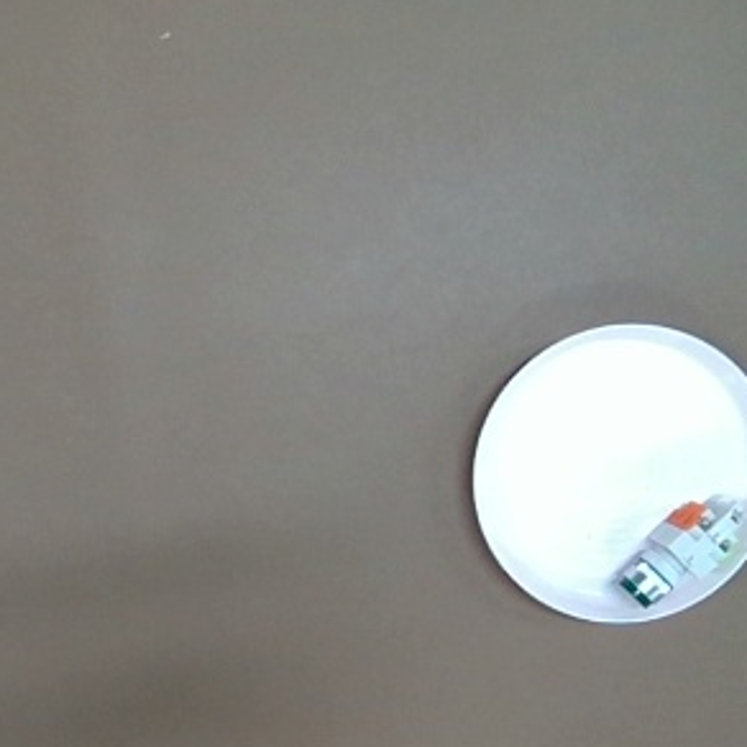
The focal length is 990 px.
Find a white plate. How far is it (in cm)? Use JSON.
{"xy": [628, 423], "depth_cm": 61.4}
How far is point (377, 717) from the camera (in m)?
0.656
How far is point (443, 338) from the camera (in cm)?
62.0
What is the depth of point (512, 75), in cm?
59.5
